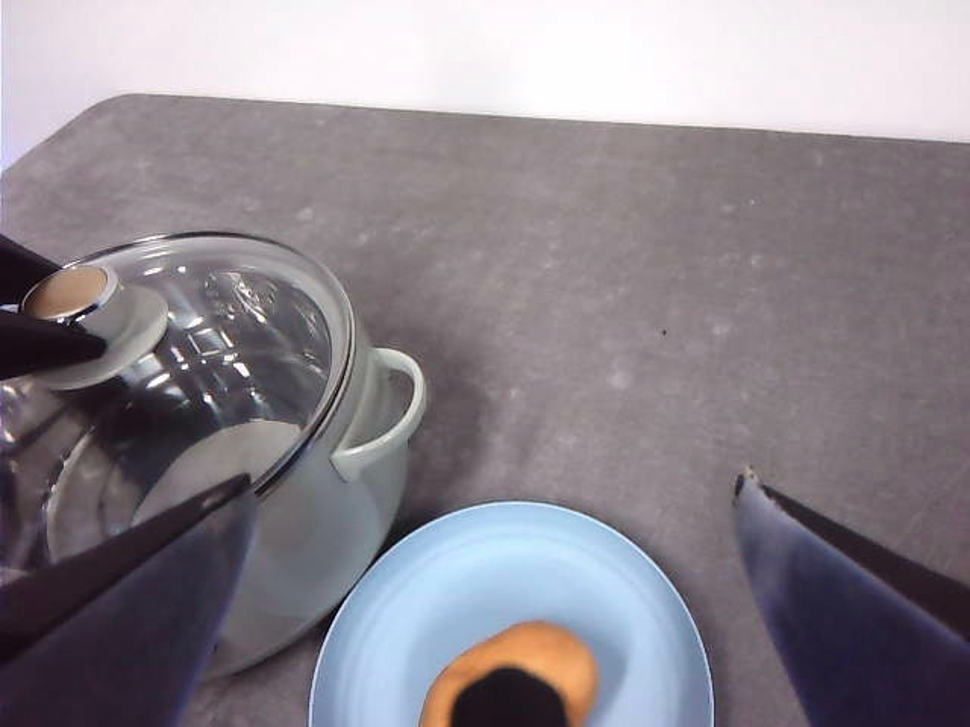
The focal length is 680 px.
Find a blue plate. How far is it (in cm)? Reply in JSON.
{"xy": [482, 568], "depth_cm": 40.3}
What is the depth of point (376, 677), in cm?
36.9
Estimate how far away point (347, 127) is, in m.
0.776
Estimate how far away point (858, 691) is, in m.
0.096
